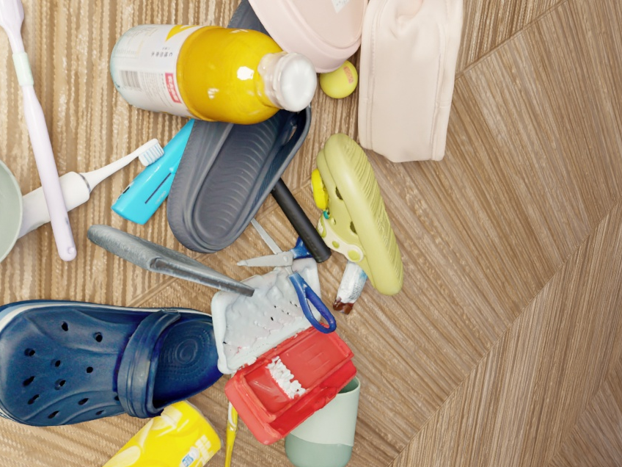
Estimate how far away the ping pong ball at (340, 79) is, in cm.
70.7
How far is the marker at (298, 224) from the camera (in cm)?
69.7
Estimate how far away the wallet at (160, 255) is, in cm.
57.4
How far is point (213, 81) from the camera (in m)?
0.464
